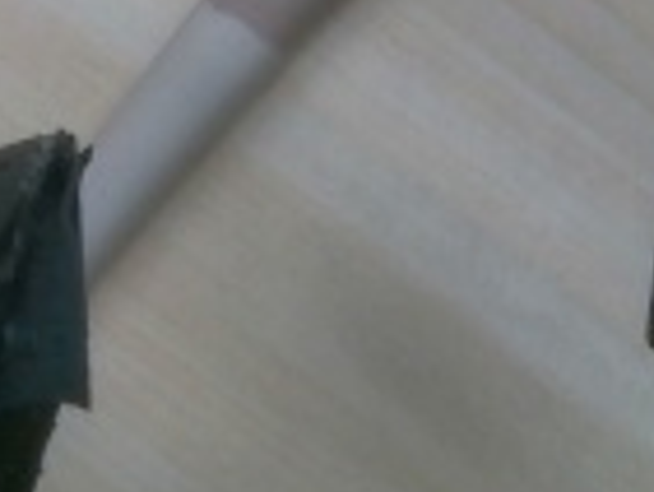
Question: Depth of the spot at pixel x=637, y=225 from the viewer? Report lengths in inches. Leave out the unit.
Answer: 6.4

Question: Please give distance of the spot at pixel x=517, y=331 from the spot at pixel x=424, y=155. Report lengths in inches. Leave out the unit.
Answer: 1.2

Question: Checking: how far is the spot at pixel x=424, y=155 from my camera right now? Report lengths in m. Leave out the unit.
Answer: 0.162

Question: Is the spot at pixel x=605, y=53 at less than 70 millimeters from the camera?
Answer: No

